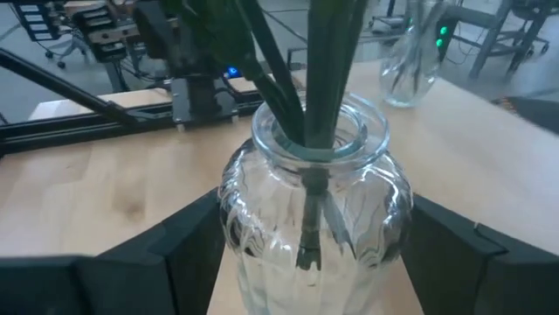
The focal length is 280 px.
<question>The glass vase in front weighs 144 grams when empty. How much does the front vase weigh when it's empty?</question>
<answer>The front vase weighs 144 grams when empty.</answer>
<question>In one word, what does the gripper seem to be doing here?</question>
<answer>Grasping</answer>
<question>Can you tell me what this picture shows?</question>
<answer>A clear glass vase holding green stems stands between dark gripper fingers on a light wooden table, with another glass vase and some equipment in the background.</answer>
<question>What's the distance from my viewpoint to pixel (x=372, y=191) in cm? No need to be exact. Just the number.</question>
<answer>8</answer>
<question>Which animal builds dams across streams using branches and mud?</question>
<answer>The beaver</answer>
